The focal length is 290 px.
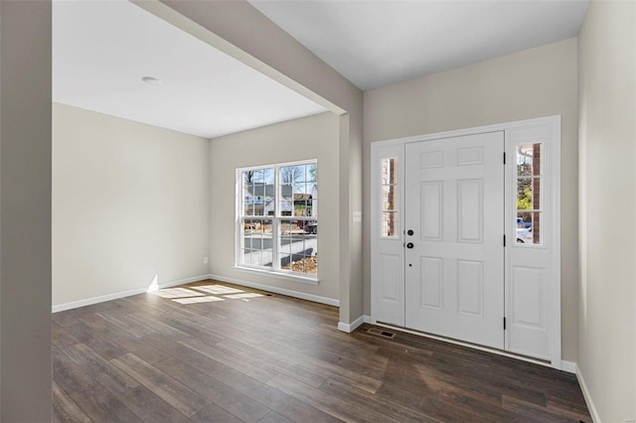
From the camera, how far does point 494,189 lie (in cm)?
274

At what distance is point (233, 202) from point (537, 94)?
180 inches

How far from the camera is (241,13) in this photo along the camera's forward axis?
2.01m

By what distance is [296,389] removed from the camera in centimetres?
218

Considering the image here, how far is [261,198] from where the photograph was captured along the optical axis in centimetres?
516

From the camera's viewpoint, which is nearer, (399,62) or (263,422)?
(263,422)

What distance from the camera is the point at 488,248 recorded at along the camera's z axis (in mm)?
2777

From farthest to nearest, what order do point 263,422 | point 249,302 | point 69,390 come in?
point 249,302
point 69,390
point 263,422

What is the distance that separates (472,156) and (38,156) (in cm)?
311

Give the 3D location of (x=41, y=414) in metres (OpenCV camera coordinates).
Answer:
(-1.08, 0.79, 1.14)

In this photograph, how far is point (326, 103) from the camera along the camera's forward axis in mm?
2969

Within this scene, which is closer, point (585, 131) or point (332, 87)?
point (585, 131)

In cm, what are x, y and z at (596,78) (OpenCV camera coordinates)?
(177, -84, 186)

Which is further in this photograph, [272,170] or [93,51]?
[272,170]

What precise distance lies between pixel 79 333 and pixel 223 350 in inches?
67.0

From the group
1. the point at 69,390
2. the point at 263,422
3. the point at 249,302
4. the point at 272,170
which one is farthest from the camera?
the point at 272,170

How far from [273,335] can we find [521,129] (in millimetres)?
3099

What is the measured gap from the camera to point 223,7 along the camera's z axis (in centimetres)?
187

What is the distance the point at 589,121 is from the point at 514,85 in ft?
2.67

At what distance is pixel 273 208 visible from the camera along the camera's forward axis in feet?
16.3

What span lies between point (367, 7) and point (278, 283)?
3826mm

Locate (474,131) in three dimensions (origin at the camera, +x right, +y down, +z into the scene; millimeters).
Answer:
(1502, -768, 2822)

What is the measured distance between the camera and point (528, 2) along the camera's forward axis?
203 cm
